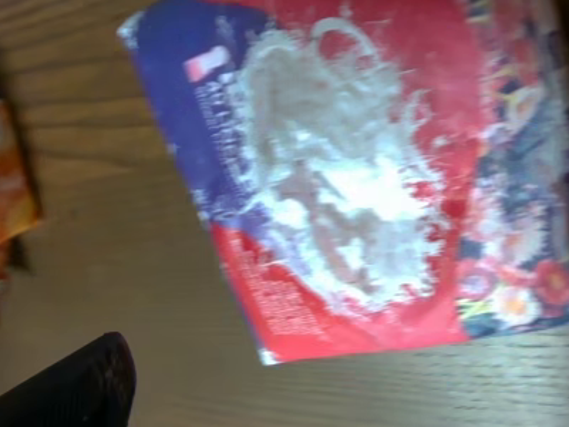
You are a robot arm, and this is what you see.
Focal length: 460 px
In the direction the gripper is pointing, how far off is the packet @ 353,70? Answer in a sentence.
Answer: The forward offset of the packet @ 353,70 from the gripper's fingertips along the gripper's axis is 4.8 cm.
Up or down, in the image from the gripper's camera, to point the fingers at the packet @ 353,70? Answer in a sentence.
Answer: In the camera picture, the vertical way to aim at the packet @ 353,70 is up.
